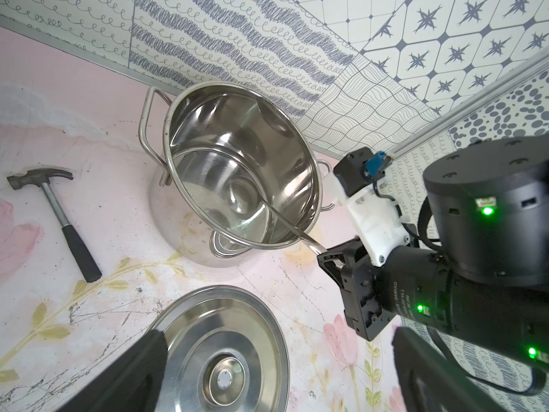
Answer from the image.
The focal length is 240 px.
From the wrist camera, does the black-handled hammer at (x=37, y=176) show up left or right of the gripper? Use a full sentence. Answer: In this image, the black-handled hammer at (x=37, y=176) sits on the gripper's left.
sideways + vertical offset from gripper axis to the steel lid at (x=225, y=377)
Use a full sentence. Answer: Aligning the claw with the steel lid at (x=225, y=377) in the end effector's frame takes 0.082 metres to the left and 0.295 metres down.
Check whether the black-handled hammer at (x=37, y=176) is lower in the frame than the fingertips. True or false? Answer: False.
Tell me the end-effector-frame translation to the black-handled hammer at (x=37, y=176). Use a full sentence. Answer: Measured from the fingertips in the end effector's frame, the black-handled hammer at (x=37, y=176) lies 0.334 metres to the left, 0.025 metres down and 0.249 metres forward.
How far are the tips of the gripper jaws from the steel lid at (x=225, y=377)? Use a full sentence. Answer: The gap from the gripper tips to the steel lid at (x=225, y=377) is around 0.343 metres.
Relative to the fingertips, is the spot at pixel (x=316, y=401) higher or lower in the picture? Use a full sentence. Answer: In the picture, the spot at pixel (x=316, y=401) appears lower than the fingertips.
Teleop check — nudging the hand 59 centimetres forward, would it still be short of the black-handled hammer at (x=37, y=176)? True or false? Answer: false
